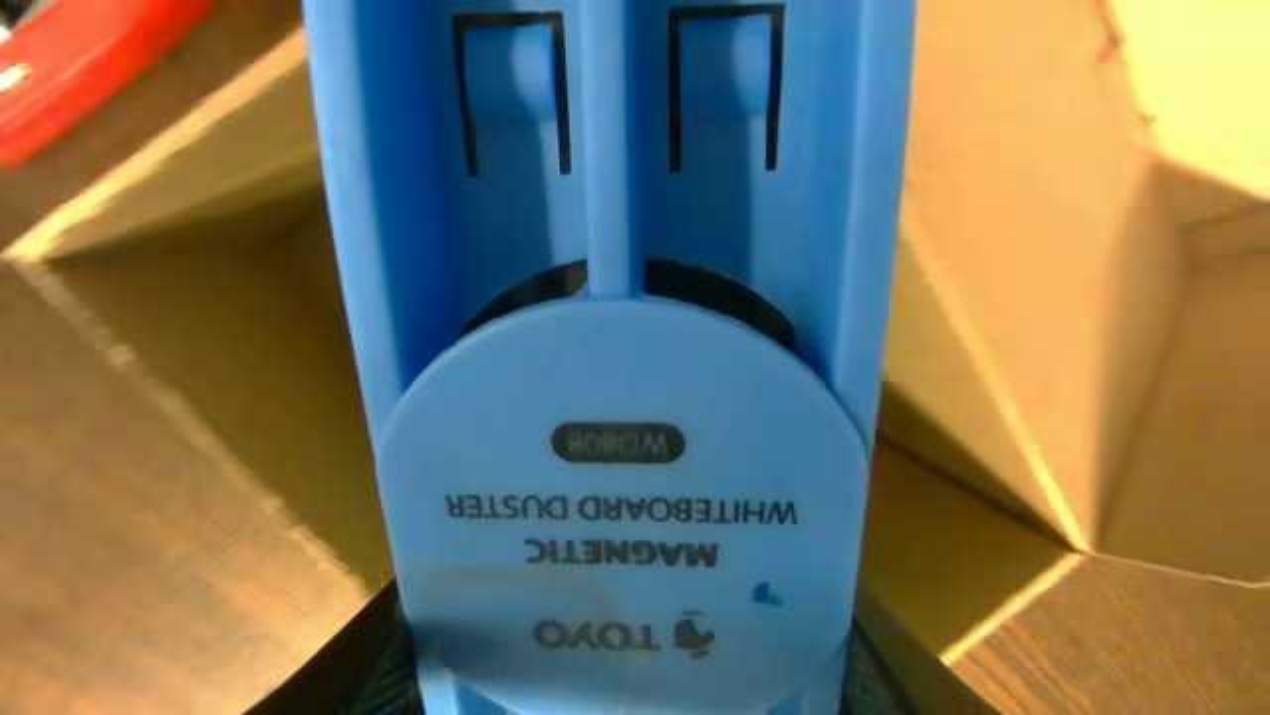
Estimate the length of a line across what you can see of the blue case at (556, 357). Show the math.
Physical size: about 5.3 cm
Edges: (358, 357), (880, 357)
Apparent size = 880 - 358 = 522 px
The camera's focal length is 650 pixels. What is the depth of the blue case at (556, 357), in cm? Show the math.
Depth = focal length * physical size / apparent size = 650 * 5.3 / 522 = 6.6 cm
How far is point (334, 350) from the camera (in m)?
0.193
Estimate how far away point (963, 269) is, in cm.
14.4
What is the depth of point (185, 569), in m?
0.221
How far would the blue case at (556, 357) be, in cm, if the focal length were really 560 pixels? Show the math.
Depth = focal length * physical size / apparent size = 560 * 5.3 / 522 = 5.7 cm
